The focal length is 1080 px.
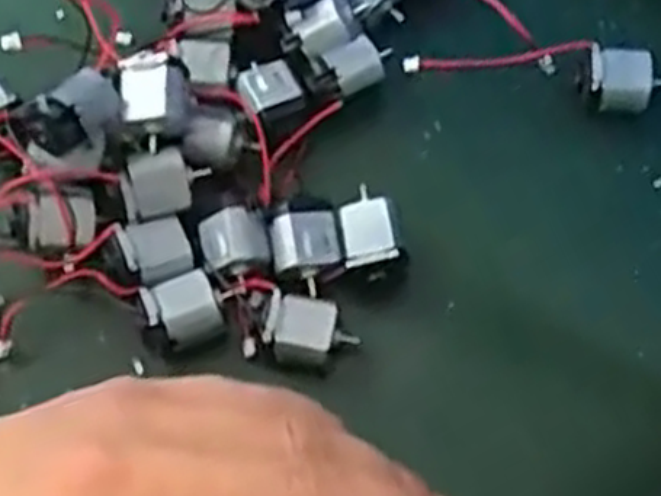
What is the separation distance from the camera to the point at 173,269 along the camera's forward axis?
12.19 inches

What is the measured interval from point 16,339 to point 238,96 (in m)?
0.10

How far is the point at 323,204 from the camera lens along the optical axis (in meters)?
0.31

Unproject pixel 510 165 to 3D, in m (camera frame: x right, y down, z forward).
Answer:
(0.056, -0.026, 0.334)

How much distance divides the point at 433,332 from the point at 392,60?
8.5 cm

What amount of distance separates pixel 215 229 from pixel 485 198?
8.3cm

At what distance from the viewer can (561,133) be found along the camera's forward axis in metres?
0.34

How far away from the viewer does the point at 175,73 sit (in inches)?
12.10

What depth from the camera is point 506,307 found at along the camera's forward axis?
1.052 ft

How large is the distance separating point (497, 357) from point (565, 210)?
5.1 centimetres

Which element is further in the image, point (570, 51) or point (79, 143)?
point (570, 51)

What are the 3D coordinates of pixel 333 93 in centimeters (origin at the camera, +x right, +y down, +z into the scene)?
(0.1, -4.7, 32.6)

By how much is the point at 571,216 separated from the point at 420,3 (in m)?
0.09

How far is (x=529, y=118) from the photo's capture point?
339mm

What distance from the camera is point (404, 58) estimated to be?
0.33 meters

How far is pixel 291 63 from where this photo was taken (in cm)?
33.3

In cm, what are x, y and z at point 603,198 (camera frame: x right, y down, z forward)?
(8.4, -1.5, 33.0)

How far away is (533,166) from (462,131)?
2.5cm

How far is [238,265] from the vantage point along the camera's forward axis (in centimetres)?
30.9
